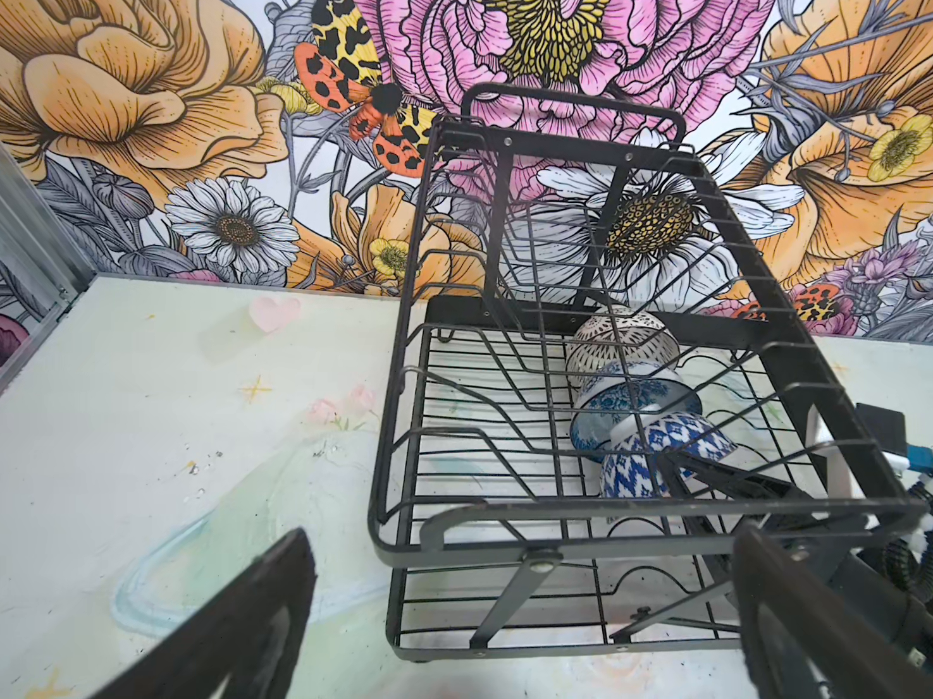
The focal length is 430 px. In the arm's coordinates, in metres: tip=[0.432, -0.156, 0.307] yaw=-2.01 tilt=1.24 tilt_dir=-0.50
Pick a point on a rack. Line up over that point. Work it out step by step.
Rack: at (534, 567)
Spot straight below the gripper: (450, 693)
Gap right in the image ~ 0.014 m
Gap up in the image ~ 0.012 m
Image right, in the arm's axes = (cos(yaw), sin(yaw)) = (cos(-2.01), sin(-2.01)) = (-0.425, -0.905)
Image up, in the arm's axes = (-sin(yaw), cos(yaw)) = (0.905, -0.425)
Move = gap right * image right + gap up * image up = 0.014 * (-0.425, -0.905) + 0.012 * (0.905, -0.425) = (0.005, -0.018) m
Goal = tip + move = (0.432, -0.156) + (0.005, -0.018) = (0.437, -0.174) m
Length of the move = sqrt(0.005**2 + (-0.018)**2) = 0.019 m
Lined up to begin with (within 0.02 m)? 0.019 < 0.02, so yes
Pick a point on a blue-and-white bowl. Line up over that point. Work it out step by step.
Blue-and-white bowl: at (685, 430)
Spot straight below the gripper: (450, 693)
Gap right in the image ~ 0.166 m
Gap up in the image ~ 0.144 m
Image right, in the arm's axes = (cos(yaw), sin(yaw)) = (cos(-2.01), sin(-2.01)) = (-0.425, -0.905)
Image up, in the arm's axes = (-sin(yaw), cos(yaw)) = (0.905, -0.425)
Move = gap right * image right + gap up * image up = 0.166 * (-0.425, -0.905) + 0.144 * (0.905, -0.425) = (0.060, -0.211) m
Goal = tip + move = (0.432, -0.156) + (0.060, -0.211) = (0.492, -0.367) m
Length of the move = sqrt(0.060**2 + (-0.211)**2) = 0.219 m
Lined up to begin with (within 0.02 m)? 0.219 >= 0.02, so no
